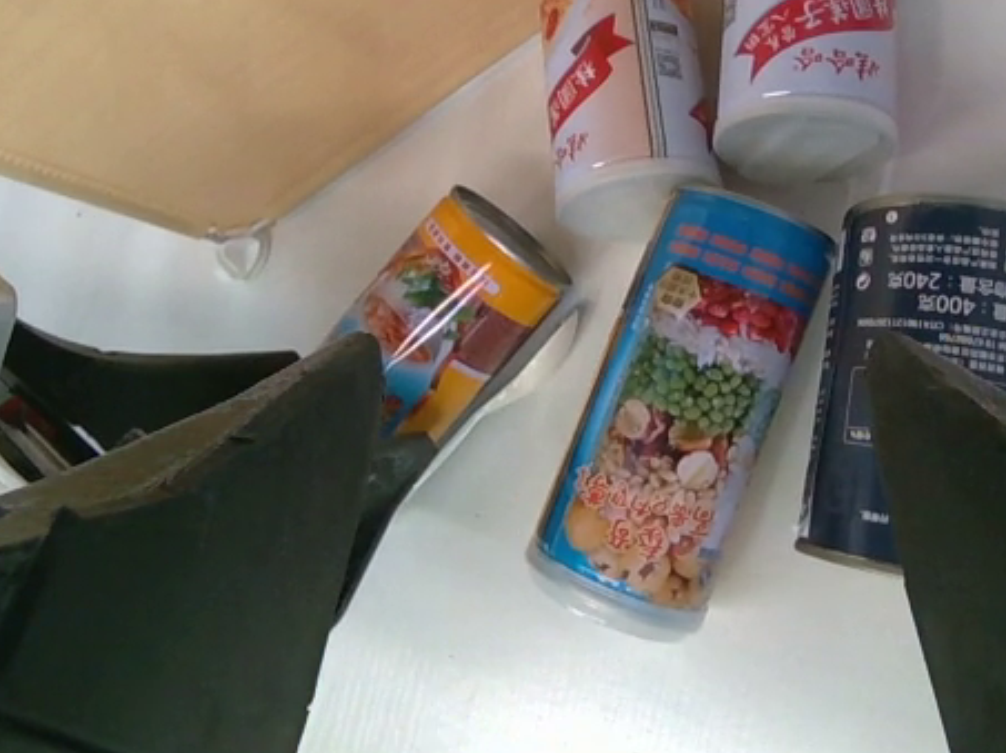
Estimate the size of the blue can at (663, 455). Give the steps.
Real span ~ 13.5 cm
Edges: (608, 599), (760, 205)
Span in the image = sqrt((760 - 608)**2 + (599 - 205)**2) = 422 px
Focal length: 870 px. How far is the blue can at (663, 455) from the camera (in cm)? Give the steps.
Depth = focal length * real span / span in the image = 870 * 13.5 / 422 = 27.8 cm
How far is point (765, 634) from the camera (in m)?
0.31
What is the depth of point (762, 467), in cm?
32.4
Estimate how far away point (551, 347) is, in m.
0.38
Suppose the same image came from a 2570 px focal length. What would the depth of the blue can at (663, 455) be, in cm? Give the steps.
Depth = focal length * real span / span in the image = 2570 * 13.5 / 422 = 82.2 cm
